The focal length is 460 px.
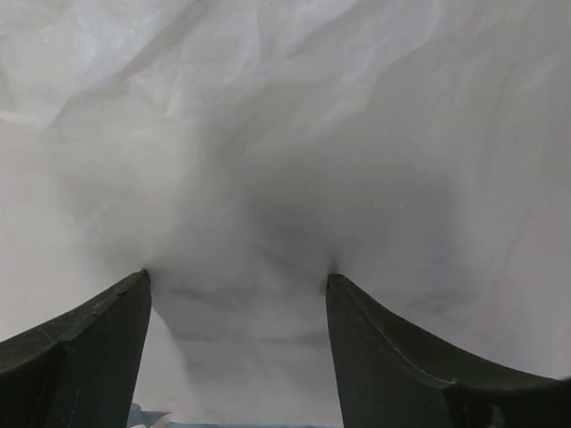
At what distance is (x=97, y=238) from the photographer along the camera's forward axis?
0.450 ft

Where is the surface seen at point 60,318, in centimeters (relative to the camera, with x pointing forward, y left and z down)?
(9.9, 5.1, 2.3)

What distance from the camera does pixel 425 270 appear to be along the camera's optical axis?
0.493 ft

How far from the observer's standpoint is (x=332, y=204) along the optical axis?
5.40 inches

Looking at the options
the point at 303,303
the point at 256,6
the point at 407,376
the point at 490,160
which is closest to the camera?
the point at 407,376

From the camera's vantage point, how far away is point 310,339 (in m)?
0.162

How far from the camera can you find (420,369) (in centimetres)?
7.2

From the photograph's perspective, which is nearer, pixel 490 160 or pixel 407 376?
pixel 407 376

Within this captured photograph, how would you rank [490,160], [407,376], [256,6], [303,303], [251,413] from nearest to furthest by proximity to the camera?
[407,376] → [256,6] → [490,160] → [303,303] → [251,413]

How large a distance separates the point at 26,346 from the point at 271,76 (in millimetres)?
84

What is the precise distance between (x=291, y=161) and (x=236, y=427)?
120mm

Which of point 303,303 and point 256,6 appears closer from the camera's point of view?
point 256,6

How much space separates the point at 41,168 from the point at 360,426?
10.7 cm

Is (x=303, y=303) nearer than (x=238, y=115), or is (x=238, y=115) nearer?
(x=238, y=115)

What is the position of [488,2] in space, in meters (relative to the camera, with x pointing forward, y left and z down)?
(0.113, -0.048, -0.051)

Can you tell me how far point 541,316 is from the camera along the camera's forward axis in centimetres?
16.2

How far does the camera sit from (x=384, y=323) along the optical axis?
0.099m

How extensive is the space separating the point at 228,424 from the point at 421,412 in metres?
0.141

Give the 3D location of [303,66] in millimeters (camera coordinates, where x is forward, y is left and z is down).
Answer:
(118, -4, -38)

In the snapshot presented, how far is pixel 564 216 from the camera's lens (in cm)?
14.3

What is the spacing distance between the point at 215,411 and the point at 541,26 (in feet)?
0.545

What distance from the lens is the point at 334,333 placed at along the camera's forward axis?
0.130m

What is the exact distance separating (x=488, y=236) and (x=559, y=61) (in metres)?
0.052
